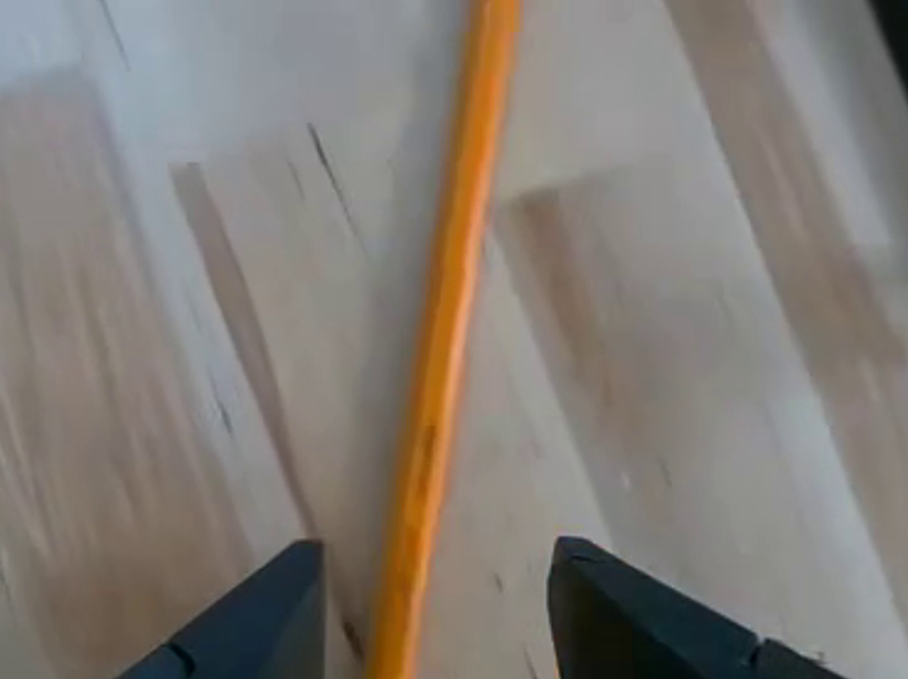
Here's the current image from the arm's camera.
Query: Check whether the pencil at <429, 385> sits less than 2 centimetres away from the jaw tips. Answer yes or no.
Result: no
